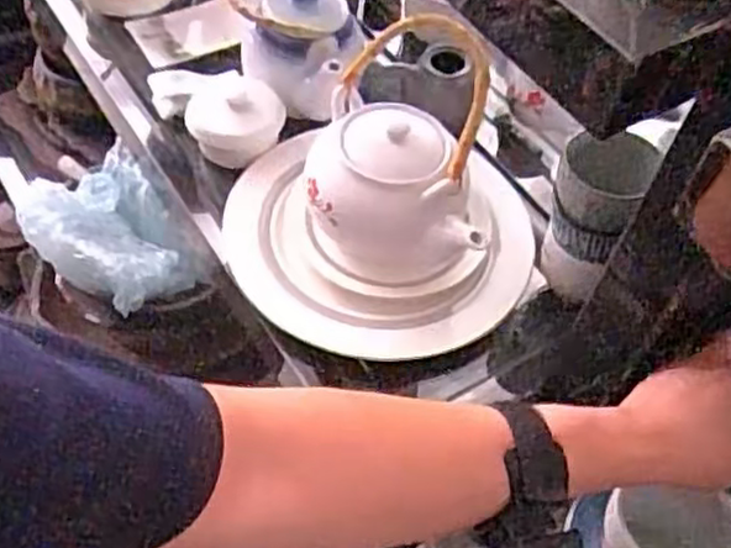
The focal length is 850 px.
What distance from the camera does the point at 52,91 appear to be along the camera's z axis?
115.8 cm

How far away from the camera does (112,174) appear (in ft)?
2.99

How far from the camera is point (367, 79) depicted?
2.665 ft

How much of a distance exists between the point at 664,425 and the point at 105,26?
70.7cm

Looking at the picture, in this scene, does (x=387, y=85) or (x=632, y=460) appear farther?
(x=387, y=85)

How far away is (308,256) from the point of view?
699mm

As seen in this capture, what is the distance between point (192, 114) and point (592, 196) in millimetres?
360

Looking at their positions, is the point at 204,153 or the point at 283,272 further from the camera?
the point at 204,153

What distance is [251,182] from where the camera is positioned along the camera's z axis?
0.77m

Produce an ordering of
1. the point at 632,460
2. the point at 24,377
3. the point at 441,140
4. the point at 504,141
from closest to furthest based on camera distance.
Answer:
the point at 24,377 < the point at 632,460 < the point at 441,140 < the point at 504,141

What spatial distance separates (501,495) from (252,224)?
1.252ft

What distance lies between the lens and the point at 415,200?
0.64 m

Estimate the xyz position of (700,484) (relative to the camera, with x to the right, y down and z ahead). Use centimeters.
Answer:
(19.8, 12.5, 49.9)

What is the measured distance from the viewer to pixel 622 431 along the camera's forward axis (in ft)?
1.54

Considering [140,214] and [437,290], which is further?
[140,214]

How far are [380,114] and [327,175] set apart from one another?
0.06 m

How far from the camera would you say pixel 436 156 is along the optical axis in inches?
25.83

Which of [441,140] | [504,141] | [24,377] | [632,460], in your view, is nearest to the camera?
[24,377]

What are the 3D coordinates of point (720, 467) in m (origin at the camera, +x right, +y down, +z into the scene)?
(0.210, 0.114, 0.500)

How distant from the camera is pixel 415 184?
636 millimetres

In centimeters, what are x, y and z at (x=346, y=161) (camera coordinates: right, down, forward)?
(-1.5, -8.7, 64.8)

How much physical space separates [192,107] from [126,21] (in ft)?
0.62

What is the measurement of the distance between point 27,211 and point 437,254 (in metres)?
0.42
